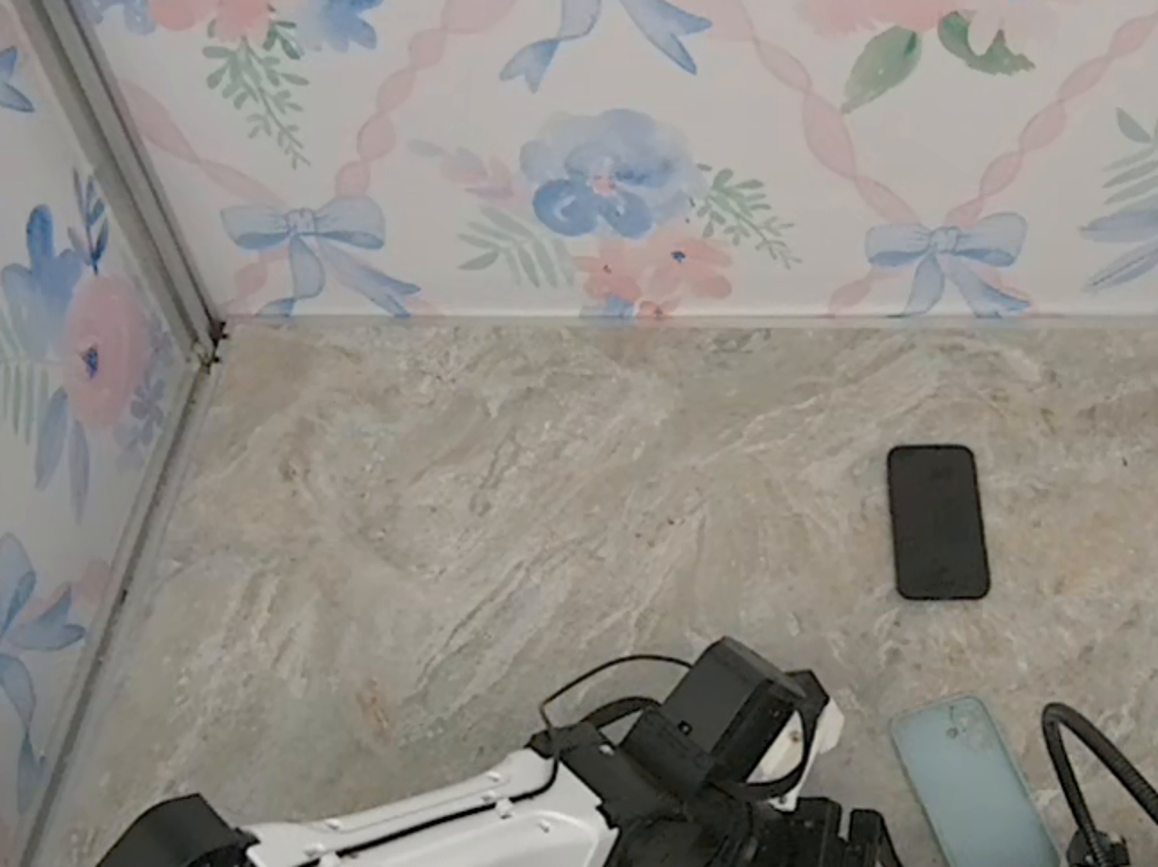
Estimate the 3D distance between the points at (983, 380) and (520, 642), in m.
0.473
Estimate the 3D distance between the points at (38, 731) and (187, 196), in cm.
46.0
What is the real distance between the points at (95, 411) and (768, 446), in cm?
55.8
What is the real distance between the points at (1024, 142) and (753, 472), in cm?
35.7
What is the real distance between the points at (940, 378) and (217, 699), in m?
0.652
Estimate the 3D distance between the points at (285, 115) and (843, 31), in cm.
45.9
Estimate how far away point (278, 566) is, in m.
1.069
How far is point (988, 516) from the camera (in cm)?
110.1
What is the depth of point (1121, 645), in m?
1.025
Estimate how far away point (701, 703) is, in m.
0.705
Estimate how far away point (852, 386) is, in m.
1.191
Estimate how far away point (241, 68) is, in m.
1.063
